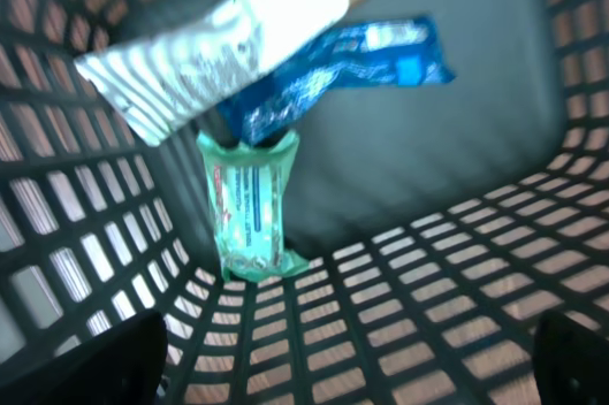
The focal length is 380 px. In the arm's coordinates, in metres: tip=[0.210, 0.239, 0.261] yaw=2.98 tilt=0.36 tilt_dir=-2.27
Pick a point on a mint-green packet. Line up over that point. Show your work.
Mint-green packet: at (246, 173)
Spot straight below the gripper: (291, 197)
Gap right in the picture ≈ -0.035 m
Gap up in the picture ≈ 0.025 m
Picture right, in the arm's axes = (cos(yaw), sin(yaw)) = (cos(2.98), sin(2.98)) = (-0.987, 0.161)
Picture up, in the arm's axes = (-sin(yaw), cos(yaw)) = (-0.161, -0.987)
Move = gap right · picture right + gap up · picture up = -0.035 · (-0.987, 0.161) + 0.025 · (-0.161, -0.987) = (0.031, -0.030) m
New position = tip + move = (0.210, 0.239) + (0.031, -0.030) = (0.241, 0.209) m
Length of the move = √(0.031² + (-0.030)²) = 0.043 m
Lined up before the move (within 0.02 m)? 0.043 ≥ 0.02, so no
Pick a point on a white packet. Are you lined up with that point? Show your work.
White packet: at (165, 75)
Spot straight below the gripper: (291, 197)
Gap right in the picture ≈ -0.088 m
Gap up in the picture ≈ 0.093 m
Picture right, in the arm's axes = (cos(yaw), sin(yaw)) = (cos(2.98), sin(2.98)) = (-0.987, 0.161)
Picture up, in the arm's axes = (-sin(yaw), cos(yaw)) = (-0.161, -0.987)
Move = gap right · picture right + gap up · picture up = -0.088 · (-0.987, 0.161) + 0.093 · (-0.161, -0.987) = (0.072, -0.106) m
New position = tip + move = (0.210, 0.239) + (0.072, -0.106) = (0.282, 0.133) m
Length of the move = √(0.072² + (-0.106)²) = 0.128 m
Lined up (within 0.02 m)? 0.128 ≥ 0.02, so no
